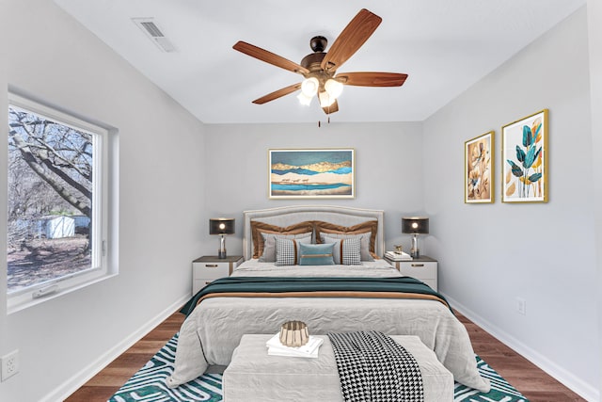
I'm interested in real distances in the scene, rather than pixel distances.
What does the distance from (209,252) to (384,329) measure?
319cm

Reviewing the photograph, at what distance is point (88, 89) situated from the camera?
241 cm

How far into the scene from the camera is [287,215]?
15.3ft

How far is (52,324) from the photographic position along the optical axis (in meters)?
2.06

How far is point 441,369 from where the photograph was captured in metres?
1.78

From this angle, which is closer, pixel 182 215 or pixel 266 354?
pixel 266 354

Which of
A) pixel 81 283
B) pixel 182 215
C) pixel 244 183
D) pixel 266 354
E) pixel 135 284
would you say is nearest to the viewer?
pixel 266 354

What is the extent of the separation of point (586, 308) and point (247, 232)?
12.1 ft

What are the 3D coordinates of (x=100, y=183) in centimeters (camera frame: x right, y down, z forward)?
(-166, -15, 268)

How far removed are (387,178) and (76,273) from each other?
3915mm

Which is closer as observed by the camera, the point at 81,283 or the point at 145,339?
the point at 81,283

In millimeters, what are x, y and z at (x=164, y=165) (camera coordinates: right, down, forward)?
(-1519, -397, 3594)

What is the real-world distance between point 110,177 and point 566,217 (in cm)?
355

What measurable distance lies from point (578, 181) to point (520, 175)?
56cm

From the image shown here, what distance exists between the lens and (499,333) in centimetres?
300

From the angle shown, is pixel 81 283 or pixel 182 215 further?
pixel 182 215

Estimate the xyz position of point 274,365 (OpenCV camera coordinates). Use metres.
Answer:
(-0.15, 0.91, 1.78)

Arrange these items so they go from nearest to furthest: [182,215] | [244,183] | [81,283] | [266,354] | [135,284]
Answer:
[266,354]
[81,283]
[135,284]
[182,215]
[244,183]

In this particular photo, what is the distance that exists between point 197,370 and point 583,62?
335 cm

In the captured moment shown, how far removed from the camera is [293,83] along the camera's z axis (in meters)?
3.28

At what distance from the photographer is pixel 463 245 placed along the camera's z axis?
3.71m

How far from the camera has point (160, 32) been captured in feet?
7.82

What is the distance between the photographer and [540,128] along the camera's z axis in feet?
8.11
